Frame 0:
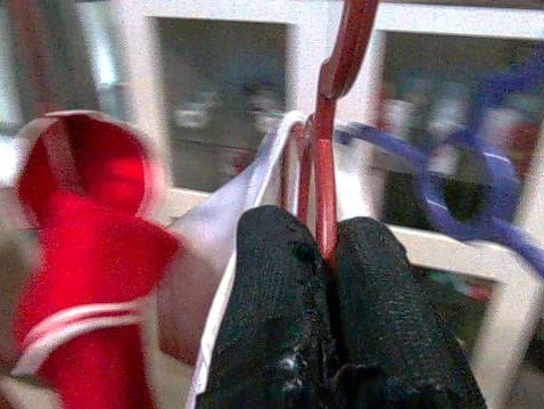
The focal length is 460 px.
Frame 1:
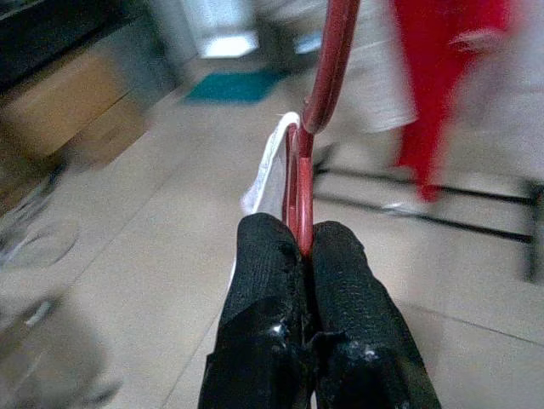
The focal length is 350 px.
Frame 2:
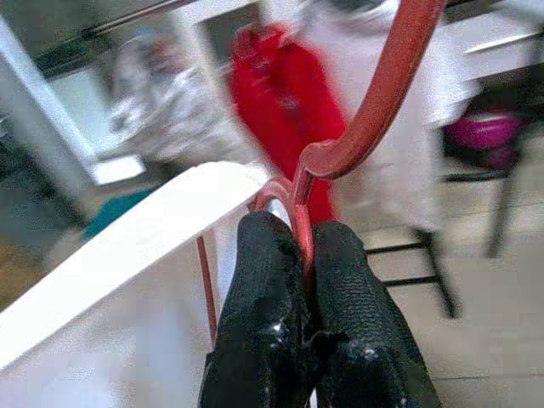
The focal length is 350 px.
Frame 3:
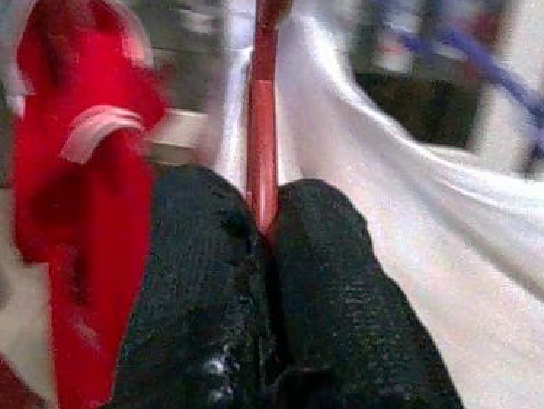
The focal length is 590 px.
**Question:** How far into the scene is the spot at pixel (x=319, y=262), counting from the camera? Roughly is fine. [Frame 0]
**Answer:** Its depth is about 0.08 metres.

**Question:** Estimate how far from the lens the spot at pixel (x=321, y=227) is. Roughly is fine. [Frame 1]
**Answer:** Close to 0.09 metres.

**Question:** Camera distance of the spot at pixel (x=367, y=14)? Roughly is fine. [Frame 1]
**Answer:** 0.63 metres.

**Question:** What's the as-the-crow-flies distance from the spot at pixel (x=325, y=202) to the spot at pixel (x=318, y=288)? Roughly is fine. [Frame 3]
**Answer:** ~0.02 metres

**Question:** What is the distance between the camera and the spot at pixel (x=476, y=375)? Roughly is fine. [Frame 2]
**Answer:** Depth: 0.80 metres.

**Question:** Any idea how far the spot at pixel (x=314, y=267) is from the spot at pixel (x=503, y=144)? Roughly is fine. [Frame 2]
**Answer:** I'd say 0.90 metres.

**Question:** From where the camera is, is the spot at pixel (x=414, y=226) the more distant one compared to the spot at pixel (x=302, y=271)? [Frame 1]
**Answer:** Yes.

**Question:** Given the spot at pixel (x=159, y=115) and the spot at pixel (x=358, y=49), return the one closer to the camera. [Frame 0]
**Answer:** That's the spot at pixel (x=358, y=49).

